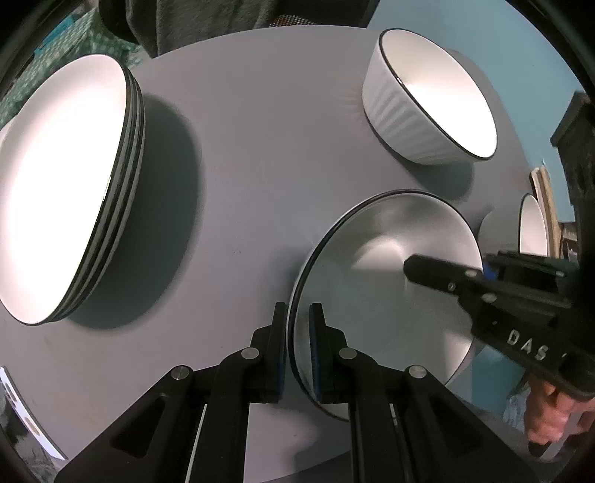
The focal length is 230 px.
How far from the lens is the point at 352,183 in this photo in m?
0.144

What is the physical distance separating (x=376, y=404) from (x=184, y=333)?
11.7 centimetres

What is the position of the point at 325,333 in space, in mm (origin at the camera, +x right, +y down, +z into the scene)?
(12, 34, 90)

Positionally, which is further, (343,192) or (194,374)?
(343,192)

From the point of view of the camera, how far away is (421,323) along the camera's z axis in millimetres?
142

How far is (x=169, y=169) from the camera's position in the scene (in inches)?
4.73

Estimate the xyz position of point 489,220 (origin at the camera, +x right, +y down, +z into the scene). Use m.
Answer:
(0.188, -0.029, 0.161)

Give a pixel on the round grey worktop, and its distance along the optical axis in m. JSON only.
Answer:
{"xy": [252, 156], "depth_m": 0.131}

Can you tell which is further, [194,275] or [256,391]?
[194,275]

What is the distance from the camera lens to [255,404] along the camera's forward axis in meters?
0.131

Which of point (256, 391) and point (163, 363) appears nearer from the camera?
point (256, 391)

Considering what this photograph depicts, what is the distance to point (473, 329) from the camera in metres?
0.100

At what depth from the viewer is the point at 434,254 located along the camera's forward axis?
4.95 inches

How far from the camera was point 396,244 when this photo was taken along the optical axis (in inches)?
5.34

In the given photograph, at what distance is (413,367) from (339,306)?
0.235 ft

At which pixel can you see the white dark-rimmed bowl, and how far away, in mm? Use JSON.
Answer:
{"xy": [387, 282], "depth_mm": 139}

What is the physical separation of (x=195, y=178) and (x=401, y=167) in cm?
14.5

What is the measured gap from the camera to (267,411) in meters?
0.133

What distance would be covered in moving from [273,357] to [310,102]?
158 mm
